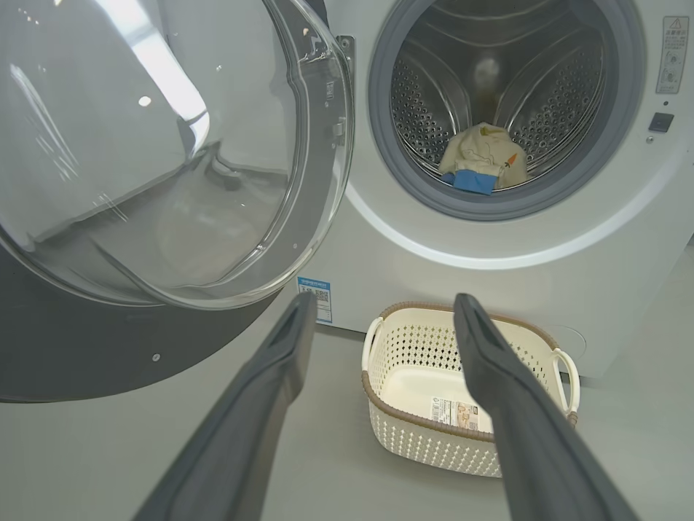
**What distance separates the spot at pixel (x=190, y=205) from the camera? Reply in plain English.**
The range from the camera to the spot at pixel (x=190, y=205) is 29.9 centimeters.

**What distance separates the spot at pixel (x=218, y=327) from the camera? Reply in plain English.**
The range from the camera to the spot at pixel (x=218, y=327) is 38.8 centimeters.

**What distance separates the spot at pixel (x=377, y=460) from the camera? Reply in plain English.**
The range from the camera to the spot at pixel (x=377, y=460) is 51.7 centimeters.

**What distance separates the spot at pixel (x=195, y=38) from the camera? Reply in plain English.**
The range from the camera to the spot at pixel (x=195, y=38) is 25.6 centimeters.

